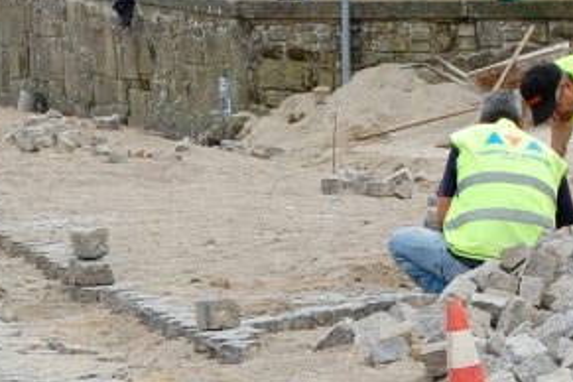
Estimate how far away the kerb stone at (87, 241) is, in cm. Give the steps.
Opposite edges: (70, 243), (108, 243)
True size ≈ 20.0 cm
Size in the image = 108 - 70 = 38 px
Focal length ≈ 2330 px
Depth = focal length * true size / size in the image = 2330 * 20.0 / 38 = 1226.3 cm
